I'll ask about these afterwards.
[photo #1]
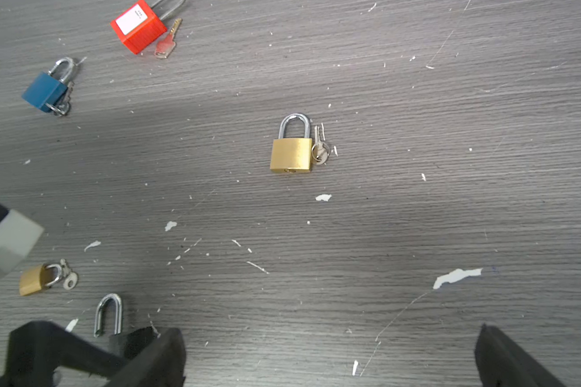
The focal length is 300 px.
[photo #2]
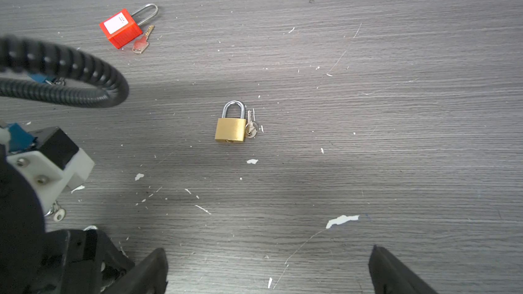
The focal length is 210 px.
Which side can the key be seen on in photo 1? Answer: left
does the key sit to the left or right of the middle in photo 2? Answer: left
